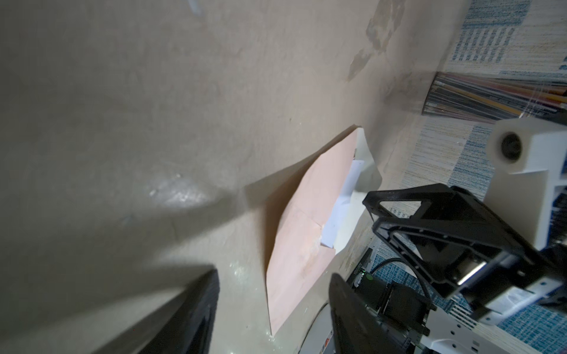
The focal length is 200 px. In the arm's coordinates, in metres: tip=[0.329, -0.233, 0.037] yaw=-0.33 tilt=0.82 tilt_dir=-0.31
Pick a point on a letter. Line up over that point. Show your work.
Letter: at (337, 211)
Where the gripper would land: (240, 258)
Error right in the picture ~ 0.121 m
Error up in the picture ~ -0.035 m, after correcting for the viewing angle (in raw pixels, the point is above the landing spot)
Picture right, in the arm's axes = (cos(yaw), sin(yaw)) = (cos(-0.33), sin(-0.33)) = (0.946, -0.324)
Picture up, in the arm's axes = (-sin(yaw), cos(yaw)) = (0.324, 0.946)
Move = error right * picture right + error up * picture up = 0.121 * (0.946, -0.324) + (-0.035) * (0.324, 0.946) = (0.103, -0.072) m
New position = tip + move = (0.329, -0.233) + (0.103, -0.072) = (0.432, -0.305) m
Distance to move = sqrt(0.103**2 + (-0.072)**2) = 0.126 m
Lined up before moving (within 0.02 m)? 0.126 >= 0.02, so no
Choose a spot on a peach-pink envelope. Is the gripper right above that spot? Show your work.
Peach-pink envelope: at (306, 233)
Where the gripper would land: (240, 258)
Error right in the picture ~ 0.063 m
Error up in the picture ~ -0.025 m, after correcting for the viewing angle (in raw pixels, the point is above the landing spot)
Picture right, in the arm's axes = (cos(yaw), sin(yaw)) = (cos(-0.33), sin(-0.33)) = (0.946, -0.324)
Picture up, in the arm's axes = (-sin(yaw), cos(yaw)) = (0.324, 0.946)
Move = error right * picture right + error up * picture up = 0.063 * (0.946, -0.324) + (-0.025) * (0.324, 0.946) = (0.051, -0.044) m
New position = tip + move = (0.329, -0.233) + (0.051, -0.044) = (0.380, -0.277) m
Distance to move = sqrt(0.051**2 + (-0.044)**2) = 0.067 m
Lined up (within 0.02 m)? 0.067 >= 0.02, so no
